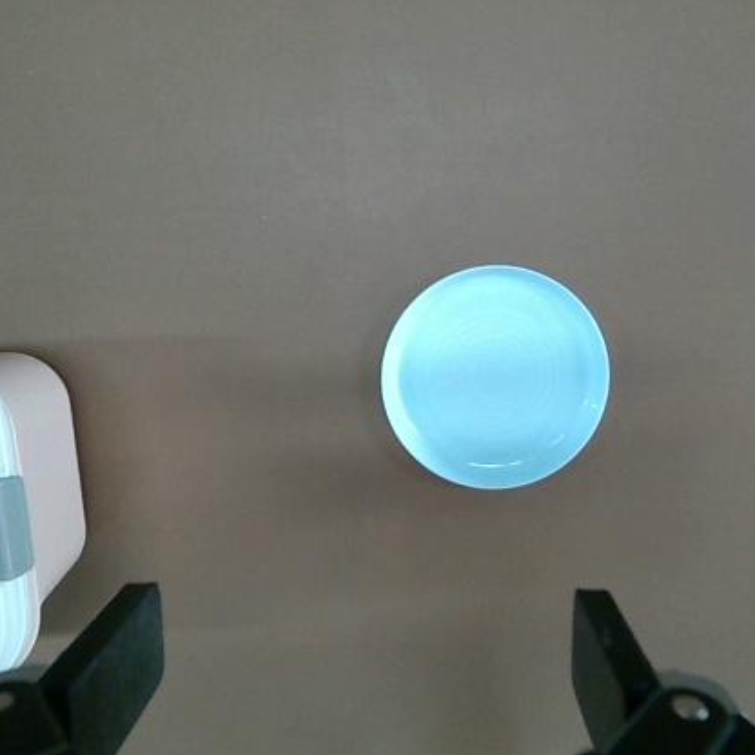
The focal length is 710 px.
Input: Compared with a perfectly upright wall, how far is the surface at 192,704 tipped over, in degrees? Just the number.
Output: 90
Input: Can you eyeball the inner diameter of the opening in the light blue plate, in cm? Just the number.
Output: 17
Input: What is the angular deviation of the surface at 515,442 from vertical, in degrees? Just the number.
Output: 85
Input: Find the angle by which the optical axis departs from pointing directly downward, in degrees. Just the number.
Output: 11
